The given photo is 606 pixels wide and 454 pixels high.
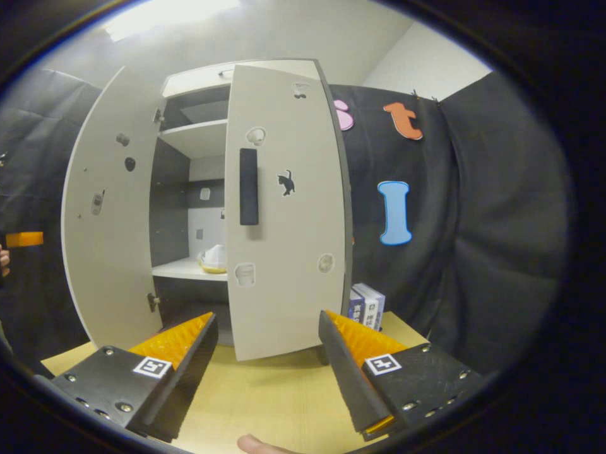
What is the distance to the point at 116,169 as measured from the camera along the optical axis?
0.264 metres

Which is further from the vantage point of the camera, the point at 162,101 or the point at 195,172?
the point at 195,172

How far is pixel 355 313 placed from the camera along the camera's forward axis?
1.519 feet

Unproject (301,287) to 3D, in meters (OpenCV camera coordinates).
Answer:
(0.000, 0.132, 0.377)

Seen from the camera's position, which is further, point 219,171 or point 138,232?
point 219,171

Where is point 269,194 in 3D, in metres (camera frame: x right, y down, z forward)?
(-0.058, -0.065, 0.347)

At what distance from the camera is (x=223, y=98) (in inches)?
19.88

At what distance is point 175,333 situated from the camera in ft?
0.293

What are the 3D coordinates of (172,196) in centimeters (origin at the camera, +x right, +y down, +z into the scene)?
(-42.3, -11.9, 55.3)

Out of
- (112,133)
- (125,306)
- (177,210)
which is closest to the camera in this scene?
(112,133)

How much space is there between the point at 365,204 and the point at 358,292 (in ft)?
1.491

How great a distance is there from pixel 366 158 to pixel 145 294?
0.987 m

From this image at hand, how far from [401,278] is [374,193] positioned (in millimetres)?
466

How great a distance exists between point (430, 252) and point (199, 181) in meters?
1.100

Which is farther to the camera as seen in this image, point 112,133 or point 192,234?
point 192,234

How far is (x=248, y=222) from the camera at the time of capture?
312 mm

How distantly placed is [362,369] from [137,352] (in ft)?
0.378

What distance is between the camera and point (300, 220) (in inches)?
14.76

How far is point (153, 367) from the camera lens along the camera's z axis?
0.047m

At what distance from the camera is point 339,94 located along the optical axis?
2.738 feet

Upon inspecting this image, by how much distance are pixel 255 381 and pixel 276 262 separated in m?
0.397

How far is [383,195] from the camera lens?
83.7 cm

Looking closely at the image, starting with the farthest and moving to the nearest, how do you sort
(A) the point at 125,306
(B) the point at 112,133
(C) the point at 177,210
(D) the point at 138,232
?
1. (C) the point at 177,210
2. (D) the point at 138,232
3. (A) the point at 125,306
4. (B) the point at 112,133
